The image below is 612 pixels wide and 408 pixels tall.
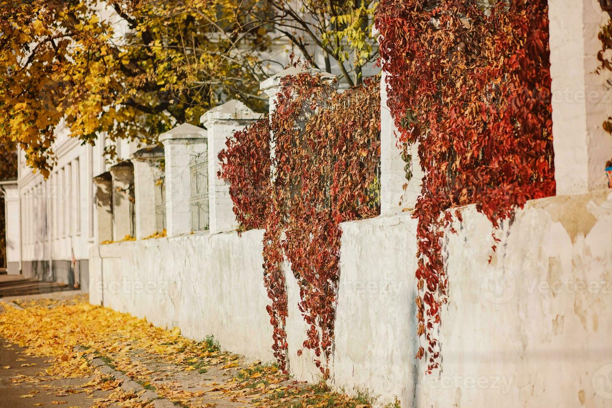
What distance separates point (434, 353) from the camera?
5.78 m

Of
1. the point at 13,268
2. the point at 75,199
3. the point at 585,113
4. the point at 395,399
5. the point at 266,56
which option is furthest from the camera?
the point at 13,268

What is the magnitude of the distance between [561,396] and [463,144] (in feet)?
6.20

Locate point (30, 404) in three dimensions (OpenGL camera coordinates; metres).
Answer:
(-2.64, -1.92, -7.69)

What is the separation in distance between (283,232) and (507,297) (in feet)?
13.3

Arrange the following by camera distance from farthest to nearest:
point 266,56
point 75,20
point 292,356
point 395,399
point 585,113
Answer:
point 266,56
point 75,20
point 292,356
point 395,399
point 585,113

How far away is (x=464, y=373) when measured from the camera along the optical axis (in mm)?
5383

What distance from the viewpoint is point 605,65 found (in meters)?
4.39

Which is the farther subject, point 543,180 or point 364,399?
point 364,399

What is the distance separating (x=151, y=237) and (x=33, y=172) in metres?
5.46

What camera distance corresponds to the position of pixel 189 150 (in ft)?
42.6

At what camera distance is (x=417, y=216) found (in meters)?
5.95

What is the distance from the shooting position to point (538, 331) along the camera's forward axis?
4570 mm

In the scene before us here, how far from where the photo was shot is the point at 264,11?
686 inches

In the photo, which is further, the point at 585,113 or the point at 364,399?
the point at 364,399

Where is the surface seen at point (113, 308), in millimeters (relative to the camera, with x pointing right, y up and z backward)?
(-4208, -2274, -17531)

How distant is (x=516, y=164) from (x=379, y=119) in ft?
7.53

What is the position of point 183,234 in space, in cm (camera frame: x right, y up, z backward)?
(-197, -48, -1290)

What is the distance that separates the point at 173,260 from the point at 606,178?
9.36m

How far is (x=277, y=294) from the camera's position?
345 inches

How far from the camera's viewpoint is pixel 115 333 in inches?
522

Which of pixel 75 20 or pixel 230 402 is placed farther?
pixel 75 20

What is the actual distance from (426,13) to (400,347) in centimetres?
263
